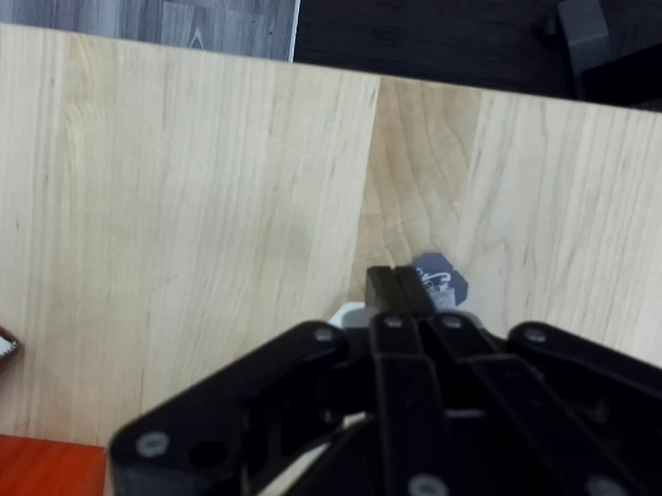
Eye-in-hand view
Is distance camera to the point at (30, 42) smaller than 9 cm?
no
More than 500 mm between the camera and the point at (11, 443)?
no
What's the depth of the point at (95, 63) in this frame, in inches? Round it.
Approximately 8 in.
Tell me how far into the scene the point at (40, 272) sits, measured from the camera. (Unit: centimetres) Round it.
Roughly 21 cm from the viewpoint.
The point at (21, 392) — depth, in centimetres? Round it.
About 22 cm from the camera.
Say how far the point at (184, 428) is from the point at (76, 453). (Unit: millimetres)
About 165 mm.
